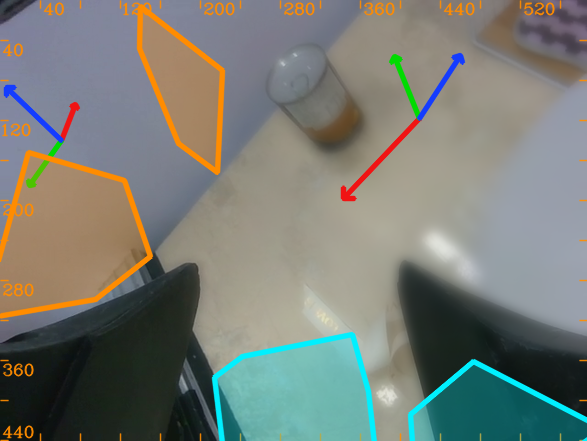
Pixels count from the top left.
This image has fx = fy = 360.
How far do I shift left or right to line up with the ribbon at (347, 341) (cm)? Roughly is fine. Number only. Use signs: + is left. -5
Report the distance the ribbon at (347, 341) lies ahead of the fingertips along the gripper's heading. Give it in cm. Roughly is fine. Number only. 6
